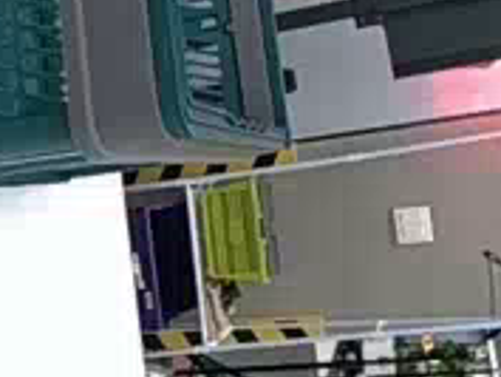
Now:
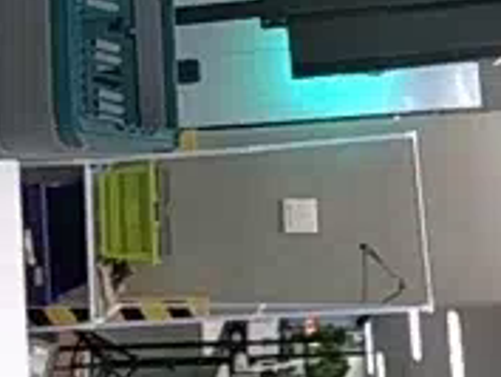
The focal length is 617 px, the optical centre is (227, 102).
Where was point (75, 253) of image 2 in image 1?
[183, 275]
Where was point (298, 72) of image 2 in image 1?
[400, 71]
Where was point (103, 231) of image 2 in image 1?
[209, 251]
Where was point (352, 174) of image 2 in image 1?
[466, 176]
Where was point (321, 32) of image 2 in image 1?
[423, 25]
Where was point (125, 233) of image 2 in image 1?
[232, 253]
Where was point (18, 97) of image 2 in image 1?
[117, 87]
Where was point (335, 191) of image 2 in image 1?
[449, 196]
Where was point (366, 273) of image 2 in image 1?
[493, 283]
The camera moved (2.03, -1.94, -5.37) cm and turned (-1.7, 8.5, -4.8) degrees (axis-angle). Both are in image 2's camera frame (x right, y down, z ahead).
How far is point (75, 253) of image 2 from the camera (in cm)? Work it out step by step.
In image 1: (183, 275)
Lens distortion: small
With the camera's turn undone = (183, 275) rotated by (1.7, -8.5, 4.8) degrees = (76, 251)
Shift in y = 251 - 253 = -2 px, too small to triangulate
Estimated depth: about 214.6 cm
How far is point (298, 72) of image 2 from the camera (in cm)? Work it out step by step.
In image 1: (400, 71)
Lens distortion: small
With the camera's turn undone = (400, 71) rotated by (1.7, -8.5, 4.8) degrees = (307, 64)
Shift in x = 307 - 298 = 9 px, too small to triangulate
Estimated depth: about 173.9 cm
